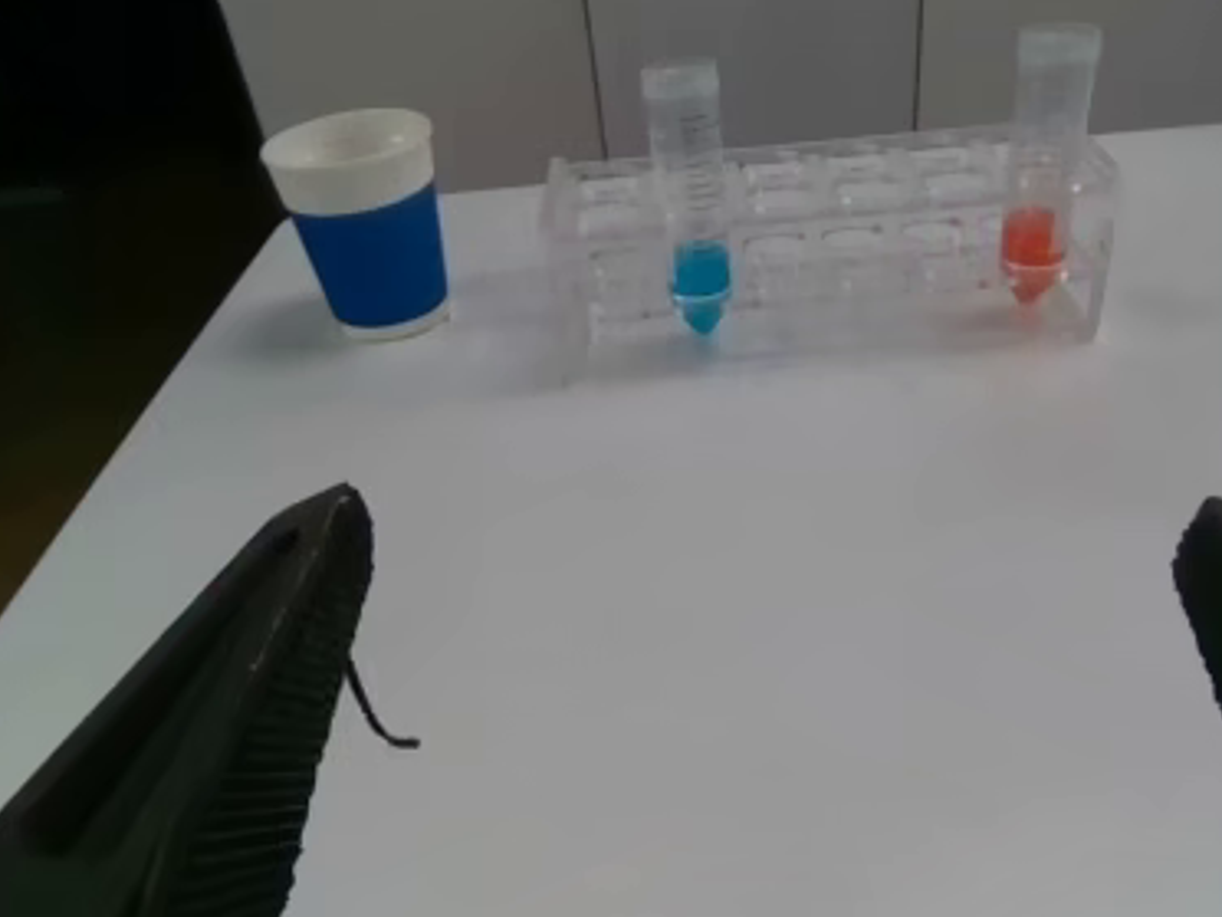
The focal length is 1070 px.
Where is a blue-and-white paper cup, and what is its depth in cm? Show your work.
Position in the image: (389, 277)
Edge pixels: (343, 111), (367, 337)
Size in pixels = √((367 − 343)² + (337 − 111)²) = 227 px
Actual size ≈ 10.7 cm
Depth = focal length × actual size / size in pixels = 1070 × 10.7 / 227 = 50.4 cm
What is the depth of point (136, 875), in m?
0.071
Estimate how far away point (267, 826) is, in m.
0.088
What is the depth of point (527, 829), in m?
0.298
